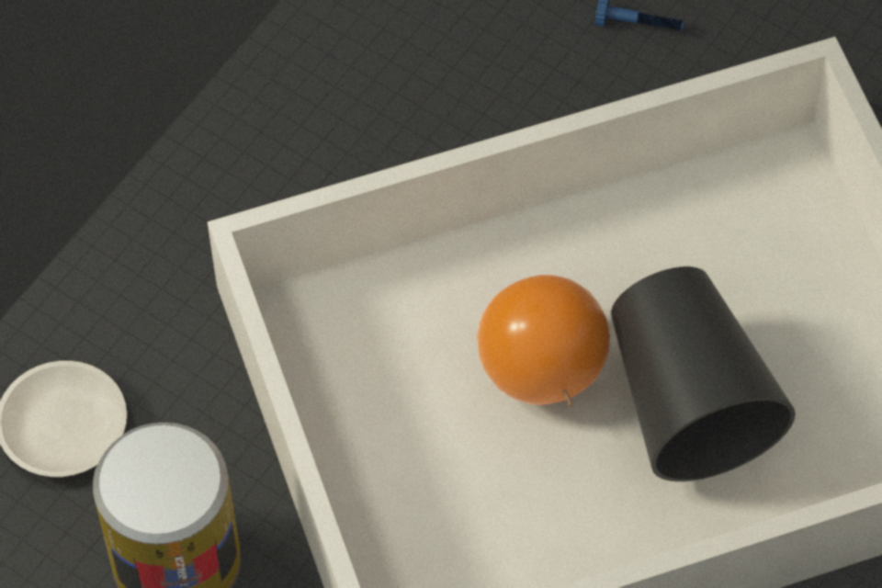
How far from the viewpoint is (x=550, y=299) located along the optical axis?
5.592 ft

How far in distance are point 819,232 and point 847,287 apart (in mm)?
41

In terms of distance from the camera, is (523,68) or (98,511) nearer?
(98,511)

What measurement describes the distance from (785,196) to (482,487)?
276 millimetres

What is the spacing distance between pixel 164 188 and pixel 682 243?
1.060 ft

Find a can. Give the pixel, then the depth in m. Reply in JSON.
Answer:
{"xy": [167, 510], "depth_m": 1.607}

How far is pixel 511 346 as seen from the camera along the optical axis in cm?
170.2

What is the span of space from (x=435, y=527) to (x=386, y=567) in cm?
3.8

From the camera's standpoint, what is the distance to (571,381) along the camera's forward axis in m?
1.713

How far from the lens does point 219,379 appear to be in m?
1.772

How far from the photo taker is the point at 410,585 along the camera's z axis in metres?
1.700

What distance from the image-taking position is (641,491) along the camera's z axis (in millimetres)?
1729

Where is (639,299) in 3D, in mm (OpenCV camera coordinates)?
(115, 3, 1711)

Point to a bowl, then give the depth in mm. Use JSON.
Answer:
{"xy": [61, 418], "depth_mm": 1755}

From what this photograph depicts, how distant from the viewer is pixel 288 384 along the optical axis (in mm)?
1767

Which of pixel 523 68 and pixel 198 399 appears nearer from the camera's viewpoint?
pixel 198 399

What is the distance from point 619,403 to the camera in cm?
175.8

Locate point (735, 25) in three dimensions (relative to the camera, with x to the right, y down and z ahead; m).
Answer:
(0.189, -0.173, 1.899)

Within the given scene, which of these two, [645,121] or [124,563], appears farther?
[645,121]
